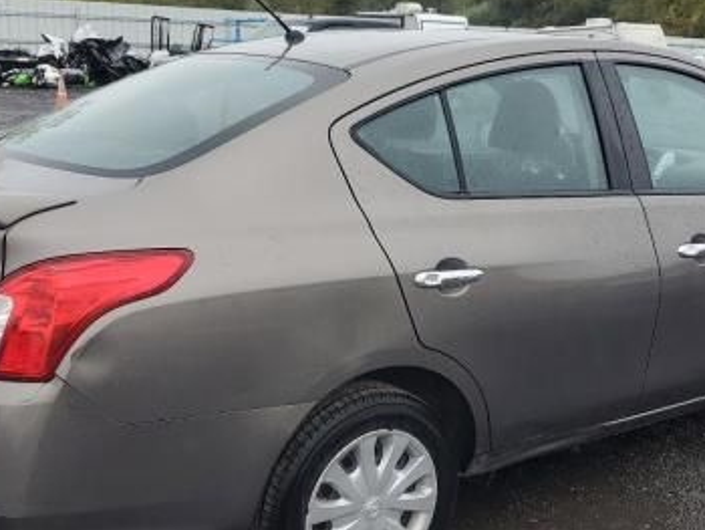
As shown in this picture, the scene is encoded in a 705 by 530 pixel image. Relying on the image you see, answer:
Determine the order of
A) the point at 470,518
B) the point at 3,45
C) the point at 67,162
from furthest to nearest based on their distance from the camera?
the point at 3,45, the point at 470,518, the point at 67,162

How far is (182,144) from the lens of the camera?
2.95 metres

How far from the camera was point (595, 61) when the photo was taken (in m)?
3.60

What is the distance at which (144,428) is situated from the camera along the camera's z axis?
2550 mm

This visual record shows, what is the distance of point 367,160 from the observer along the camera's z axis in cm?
297

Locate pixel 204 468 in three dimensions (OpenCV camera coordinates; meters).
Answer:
(-0.37, 0.52, 2.65)

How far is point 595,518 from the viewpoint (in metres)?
3.70

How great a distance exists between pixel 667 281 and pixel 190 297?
1.75 metres

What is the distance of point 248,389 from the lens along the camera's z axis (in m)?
2.66

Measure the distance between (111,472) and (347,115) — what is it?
3.86ft

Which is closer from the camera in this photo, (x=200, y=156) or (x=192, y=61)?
(x=200, y=156)

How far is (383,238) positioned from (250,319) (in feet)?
1.56

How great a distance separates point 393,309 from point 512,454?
2.59 feet

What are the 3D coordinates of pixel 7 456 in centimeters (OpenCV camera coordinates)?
(-80, 44, 245)

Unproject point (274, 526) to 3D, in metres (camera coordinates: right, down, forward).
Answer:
(-0.21, 0.70, 2.79)

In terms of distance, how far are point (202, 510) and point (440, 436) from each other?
2.50ft

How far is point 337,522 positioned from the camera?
2.92 metres

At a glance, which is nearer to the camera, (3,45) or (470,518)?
(470,518)

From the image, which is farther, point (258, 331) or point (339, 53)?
point (339, 53)

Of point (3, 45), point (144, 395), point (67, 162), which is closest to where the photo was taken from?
point (144, 395)

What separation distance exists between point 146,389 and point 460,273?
3.19ft

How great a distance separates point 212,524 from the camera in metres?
2.71

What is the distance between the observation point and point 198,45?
732 inches
